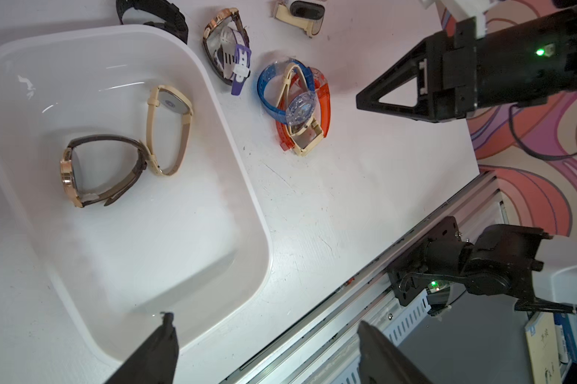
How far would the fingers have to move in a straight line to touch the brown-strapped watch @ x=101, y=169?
0.225 meters
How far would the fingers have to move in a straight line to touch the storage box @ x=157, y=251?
0.195 meters
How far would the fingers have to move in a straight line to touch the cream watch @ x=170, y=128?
0.236 meters
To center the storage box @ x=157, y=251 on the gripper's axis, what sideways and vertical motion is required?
left: 0.110 meters, down: 0.071 meters
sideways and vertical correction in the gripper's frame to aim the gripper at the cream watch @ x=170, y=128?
left: 0.102 meters, up: 0.032 meters
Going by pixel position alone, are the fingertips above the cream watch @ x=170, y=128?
no
